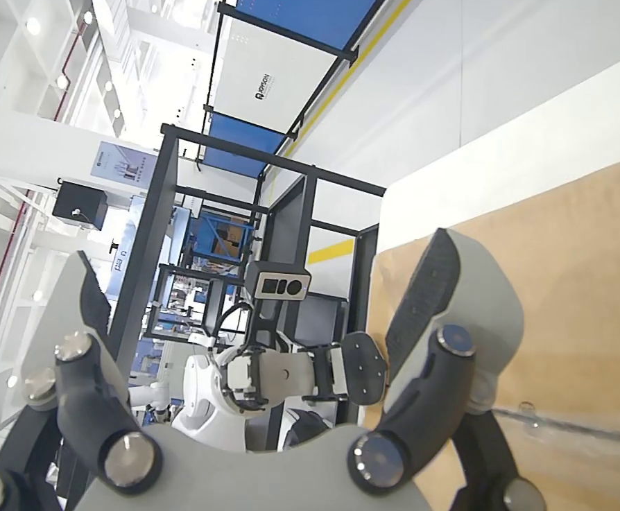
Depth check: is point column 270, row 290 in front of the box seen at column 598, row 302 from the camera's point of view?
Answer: no
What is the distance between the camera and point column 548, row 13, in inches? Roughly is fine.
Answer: approximately 43 in
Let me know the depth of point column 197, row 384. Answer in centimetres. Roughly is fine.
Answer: approximately 39 cm
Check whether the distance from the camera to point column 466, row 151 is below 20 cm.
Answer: no
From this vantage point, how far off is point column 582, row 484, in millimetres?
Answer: approximately 146 mm
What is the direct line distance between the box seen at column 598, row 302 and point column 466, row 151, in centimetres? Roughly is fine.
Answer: approximately 39 cm
